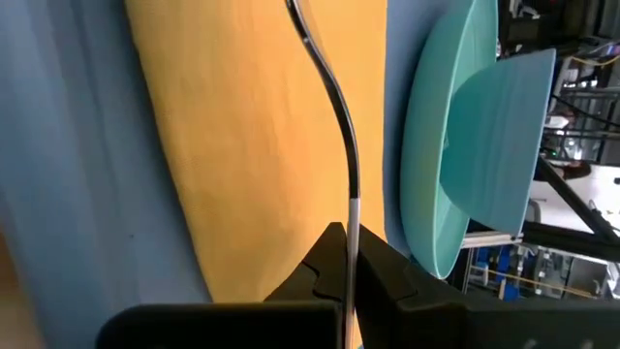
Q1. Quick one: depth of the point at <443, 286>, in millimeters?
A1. ~63 mm

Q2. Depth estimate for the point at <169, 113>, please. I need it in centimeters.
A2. ~8.0 cm

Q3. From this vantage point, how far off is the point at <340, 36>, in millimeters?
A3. ~138 mm

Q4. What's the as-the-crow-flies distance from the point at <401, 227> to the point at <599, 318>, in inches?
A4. ~9.3 in

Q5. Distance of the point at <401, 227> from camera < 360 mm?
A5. yep

